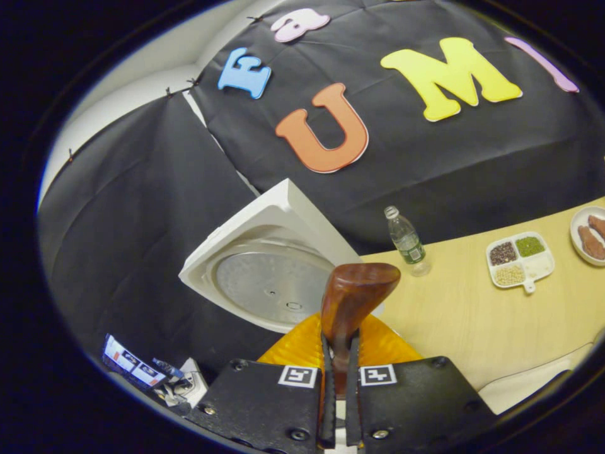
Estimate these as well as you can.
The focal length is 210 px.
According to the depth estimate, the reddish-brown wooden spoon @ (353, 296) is 74 millimeters from the camera.
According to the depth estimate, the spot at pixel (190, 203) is 926 millimeters from the camera.
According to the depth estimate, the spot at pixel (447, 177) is 466 millimeters from the camera.
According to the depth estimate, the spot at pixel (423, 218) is 576 millimeters from the camera.
